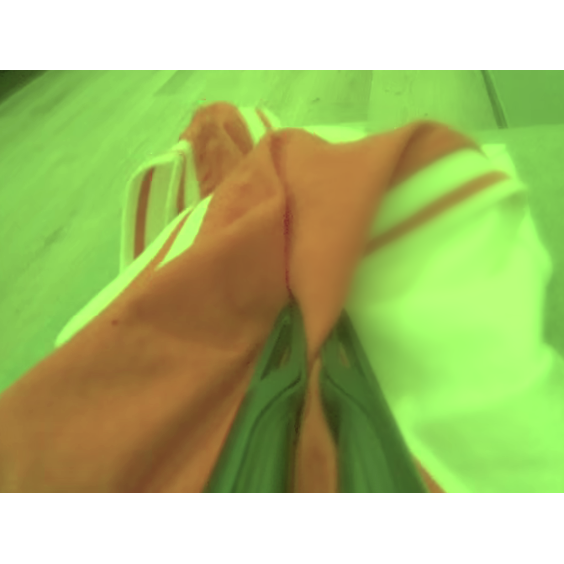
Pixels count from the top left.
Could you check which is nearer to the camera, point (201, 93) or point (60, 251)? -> point (60, 251)
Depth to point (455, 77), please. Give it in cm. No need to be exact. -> 108
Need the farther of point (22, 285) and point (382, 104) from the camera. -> point (382, 104)
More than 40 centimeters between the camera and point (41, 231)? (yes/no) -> Yes
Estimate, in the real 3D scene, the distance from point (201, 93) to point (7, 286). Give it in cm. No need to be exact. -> 84
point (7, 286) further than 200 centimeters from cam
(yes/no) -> No
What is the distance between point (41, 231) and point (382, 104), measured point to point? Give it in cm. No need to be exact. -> 89
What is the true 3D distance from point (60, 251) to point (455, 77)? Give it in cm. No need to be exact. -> 107
